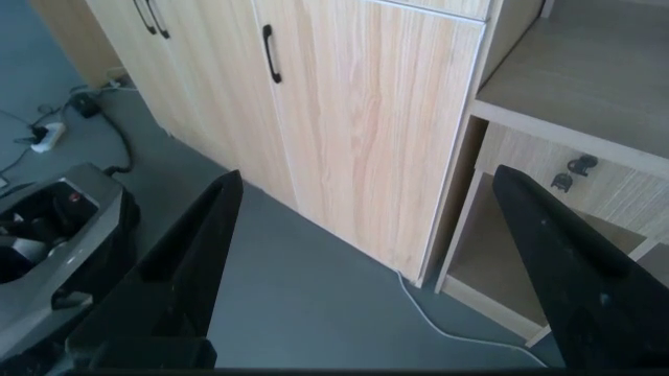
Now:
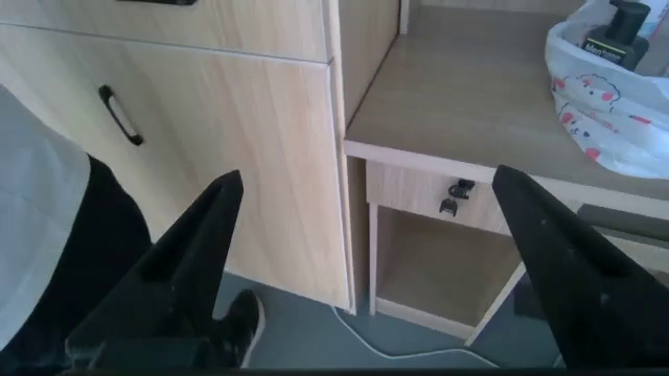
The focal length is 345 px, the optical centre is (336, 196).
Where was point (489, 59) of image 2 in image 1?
[637, 49]
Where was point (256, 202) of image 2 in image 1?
[365, 152]
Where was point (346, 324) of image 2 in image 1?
[409, 294]
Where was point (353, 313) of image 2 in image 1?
[418, 286]
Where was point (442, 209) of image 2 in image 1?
[554, 183]
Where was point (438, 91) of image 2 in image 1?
[575, 72]
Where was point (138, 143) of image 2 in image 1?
[278, 81]
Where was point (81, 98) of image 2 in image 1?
[242, 35]
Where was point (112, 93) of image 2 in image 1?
[272, 32]
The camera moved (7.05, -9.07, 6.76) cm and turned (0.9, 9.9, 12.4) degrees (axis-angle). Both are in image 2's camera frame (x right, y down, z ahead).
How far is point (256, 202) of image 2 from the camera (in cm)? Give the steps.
Match in image 1: (365, 152)
Lens distortion: small
With the camera's turn undone = (365, 152) rotated by (-0.9, -9.9, -12.4) degrees = (296, 159)
Parallax in y = 159 - 202 = -43 px
Pixels from centre = 159 - 196 = -37 px
Depth = (focal length * move down - pixels from centre * move ahead) / parallax = (345 * (-9.07) - (-37) * 6.76) / (-43) = (-3129.15 - (-250.12)) / (-43) = -2879.03 / (-43) = 67.0 cm
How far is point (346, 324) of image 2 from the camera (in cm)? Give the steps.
Match in image 1: (409, 294)
Lens distortion: small
With the camera's turn undone = (409, 294) rotated by (-0.9, -9.9, -12.4) degrees = (368, 286)
Parallax in y = 286 - 324 = -38 px
Pixels from centre = 286 - 196 = 90 px
Depth = (focal length * move down - pixels from centre * move ahead) / parallax = (345 * (-9.07) - 90 * 6.76) / (-38) = (-3129.15 - 608.4) / (-38) = -3737.55 / (-38) = 98.4 cm
